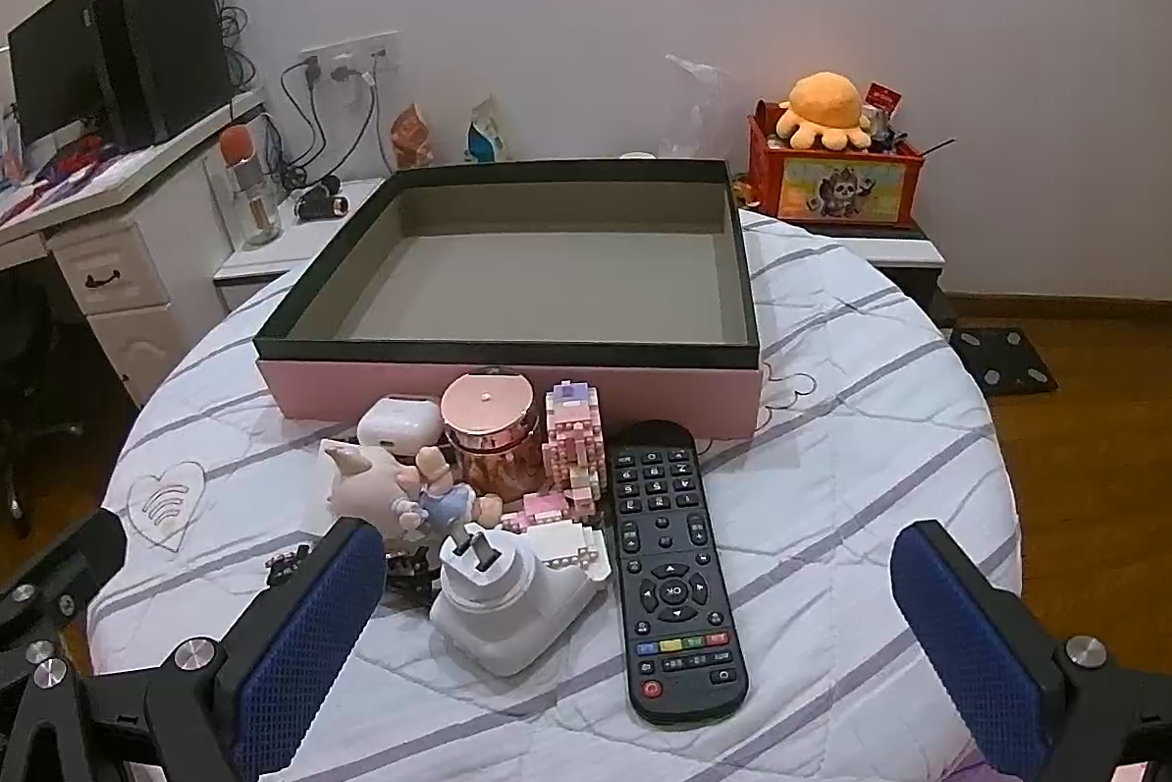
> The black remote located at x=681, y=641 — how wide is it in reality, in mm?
43 mm
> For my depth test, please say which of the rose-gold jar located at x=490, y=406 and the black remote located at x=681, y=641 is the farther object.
The rose-gold jar
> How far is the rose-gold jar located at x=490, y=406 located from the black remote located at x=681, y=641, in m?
0.135 m
